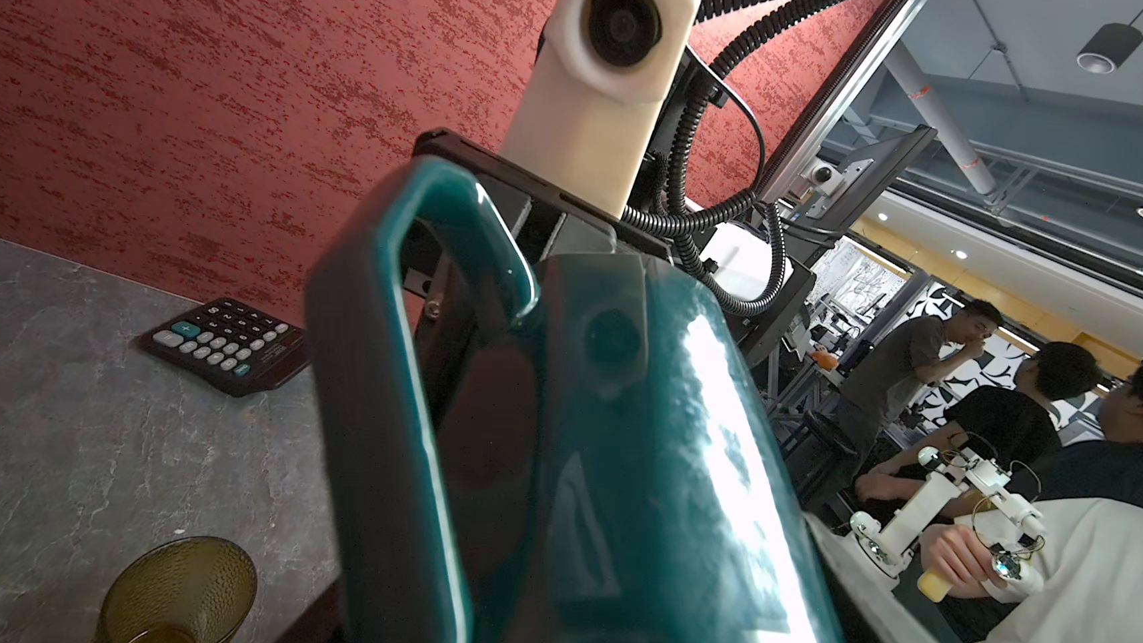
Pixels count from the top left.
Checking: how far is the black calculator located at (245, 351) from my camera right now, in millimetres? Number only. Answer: 506
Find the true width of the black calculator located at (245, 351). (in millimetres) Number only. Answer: 142
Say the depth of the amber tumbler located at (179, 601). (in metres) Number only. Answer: 0.315
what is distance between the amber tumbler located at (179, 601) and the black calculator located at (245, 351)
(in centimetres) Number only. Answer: 25.8
